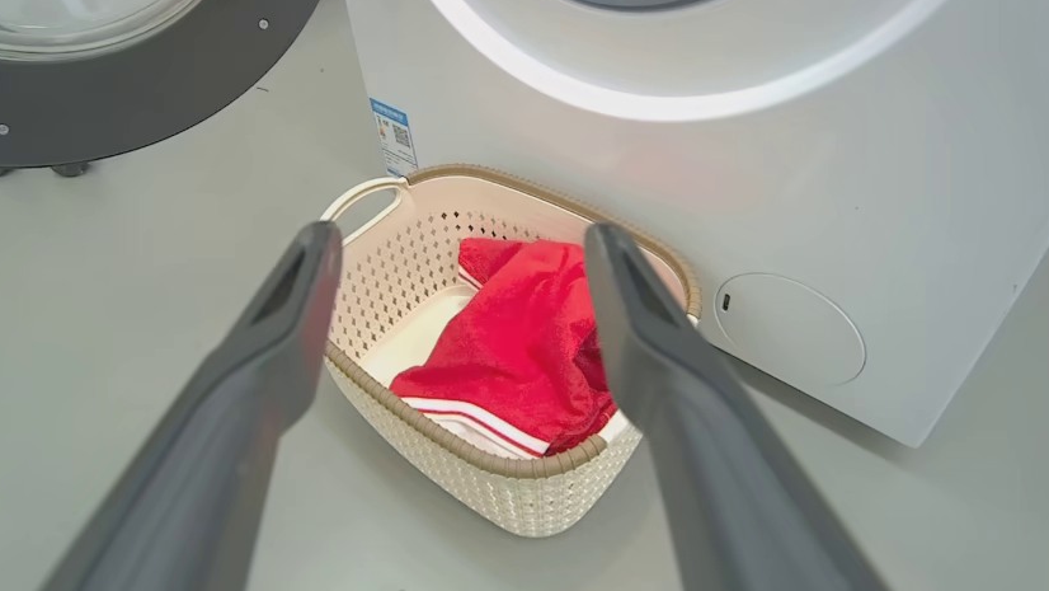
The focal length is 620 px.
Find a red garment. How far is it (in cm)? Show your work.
Location: (514, 364)
Edge pixels: (495, 416), (564, 242)
Size in the image = sqrt((564 - 495)^2 + (416 - 242)^2) = 187 px
Actual size ≈ 14.5 cm
Depth = focal length * actual size / size in the image = 620 * 14.5 / 187 = 48.1 cm
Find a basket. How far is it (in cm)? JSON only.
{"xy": [464, 201], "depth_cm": 57.2}
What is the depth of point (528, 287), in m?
0.48
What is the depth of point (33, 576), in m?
0.46
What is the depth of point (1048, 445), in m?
0.43
